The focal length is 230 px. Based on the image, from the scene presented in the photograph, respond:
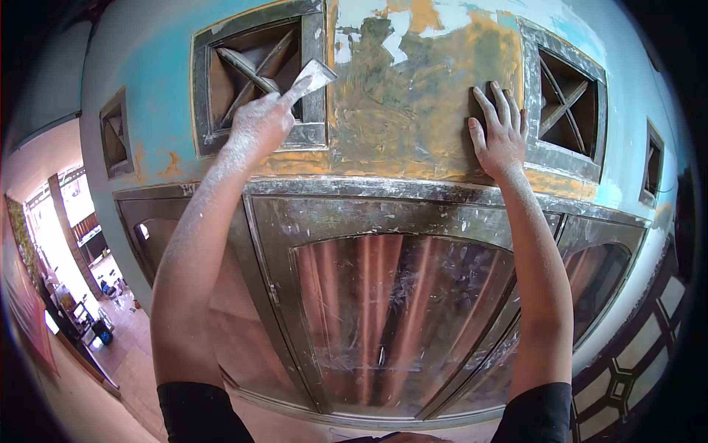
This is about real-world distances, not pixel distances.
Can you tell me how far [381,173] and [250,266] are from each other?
411 millimetres

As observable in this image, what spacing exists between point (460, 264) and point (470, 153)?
26.3cm

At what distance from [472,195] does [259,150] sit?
37.2cm

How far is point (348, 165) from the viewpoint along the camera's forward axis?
1.288 feet

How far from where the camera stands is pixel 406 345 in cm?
90.0

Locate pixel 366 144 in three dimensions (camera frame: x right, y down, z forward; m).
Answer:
(0.036, -0.136, 0.367)

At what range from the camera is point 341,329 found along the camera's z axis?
1012 mm

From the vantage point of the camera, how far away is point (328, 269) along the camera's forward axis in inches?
32.59

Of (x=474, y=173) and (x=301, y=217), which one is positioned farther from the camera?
(x=301, y=217)

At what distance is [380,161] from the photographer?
1.238 feet

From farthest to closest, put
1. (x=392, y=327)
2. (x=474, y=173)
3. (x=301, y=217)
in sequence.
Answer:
(x=392, y=327) → (x=301, y=217) → (x=474, y=173)

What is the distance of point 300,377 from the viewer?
2.842ft

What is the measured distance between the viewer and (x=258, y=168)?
1.361ft

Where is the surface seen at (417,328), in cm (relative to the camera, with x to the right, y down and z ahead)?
(29.7, 42.2, 83.2)

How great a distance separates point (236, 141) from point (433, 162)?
31.8 cm

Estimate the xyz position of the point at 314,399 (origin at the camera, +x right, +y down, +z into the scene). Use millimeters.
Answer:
(-180, 998, 1011)

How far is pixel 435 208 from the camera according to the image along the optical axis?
1.360ft

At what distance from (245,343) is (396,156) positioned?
1.468 meters

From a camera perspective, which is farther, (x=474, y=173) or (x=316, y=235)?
(x=316, y=235)

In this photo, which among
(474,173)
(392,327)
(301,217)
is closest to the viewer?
(474,173)

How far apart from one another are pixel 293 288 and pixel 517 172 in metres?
0.568

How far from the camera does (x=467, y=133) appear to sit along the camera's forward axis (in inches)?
12.69

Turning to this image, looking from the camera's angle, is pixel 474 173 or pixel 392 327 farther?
pixel 392 327
